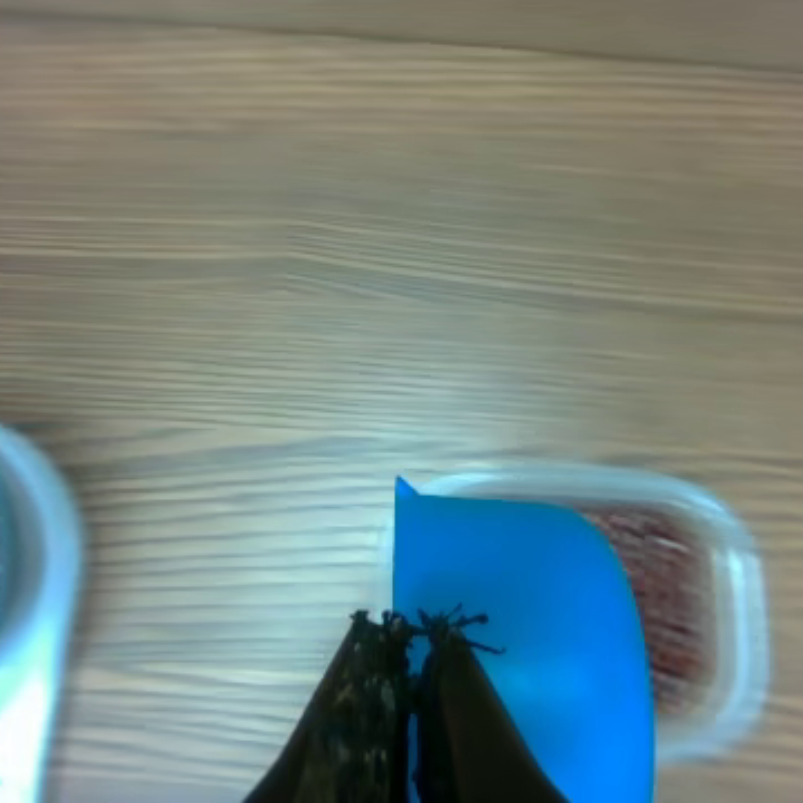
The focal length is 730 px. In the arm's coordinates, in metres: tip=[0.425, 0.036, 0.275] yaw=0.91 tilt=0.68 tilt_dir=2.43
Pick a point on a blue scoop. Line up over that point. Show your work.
Blue scoop: pixel (523, 556)
Spot straight below the gripper: (402, 604)
Offset right in the picture ≈ 0.022 m
Offset up in the picture ≈ 0.016 m
Picture right, in the arm's axes = (cos(yaw), sin(yaw)) = (cos(0.91), sin(0.91)) = (0.614, 0.790)
Picture up, in the arm's axes = (-sin(yaw), cos(yaw)) = (-0.790, 0.614)
Move = offset right · picture right + offset up · picture up = 0.022 · (0.614, 0.790) + 0.016 · (-0.790, 0.614) = (0.001, 0.027) m
Target = tip + move = (0.425, 0.036) + (0.001, 0.027) = (0.426, 0.063) m
Distance to move = √(0.001² + 0.027²) = 0.027 m
Lined up before moving (within 0.02 m)? 0.027 ≥ 0.02, so no
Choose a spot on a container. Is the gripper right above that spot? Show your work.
Container: pixel (701, 728)
Spot straight below the gripper: (402, 604)
Offset right in the picture ≈ 0.123 m
Offset up in the picture ≈ -0.047 m
Picture right, in the arm's axes = (cos(yaw), sin(yaw)) = (cos(0.91), sin(0.91)) = (0.614, 0.790)
Picture up, in the arm's axes = (-sin(yaw), cos(yaw)) = (-0.790, 0.614)
Move = offset right · picture right + offset up · picture up = 0.123 · (0.614, 0.790) + (-0.047) · (-0.790, 0.614) = (0.113, 0.068) m
Target = tip + move = (0.425, 0.036) + (0.113, 0.068) = (0.538, 0.104) m
Distance to move = √(0.113² + 0.068²) = 0.132 m
Lined up (within 0.02 m)? 0.132 ≥ 0.02, so no
